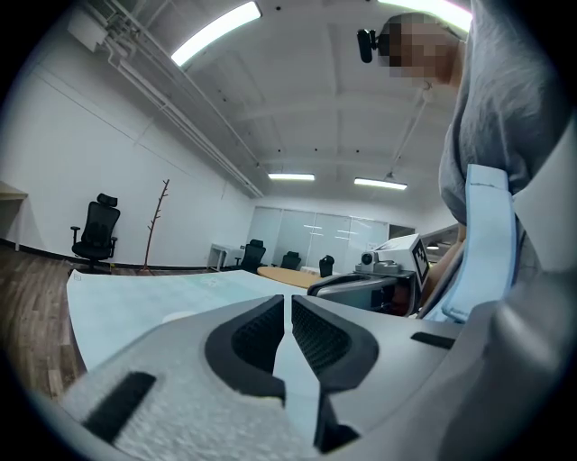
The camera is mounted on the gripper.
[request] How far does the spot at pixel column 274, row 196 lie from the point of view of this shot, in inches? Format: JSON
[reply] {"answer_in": 180.9}
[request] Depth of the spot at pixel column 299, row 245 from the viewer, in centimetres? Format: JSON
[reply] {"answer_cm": 397.7}
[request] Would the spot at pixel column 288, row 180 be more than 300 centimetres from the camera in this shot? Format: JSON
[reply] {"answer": true}
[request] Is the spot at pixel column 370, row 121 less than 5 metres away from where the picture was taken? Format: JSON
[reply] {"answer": true}
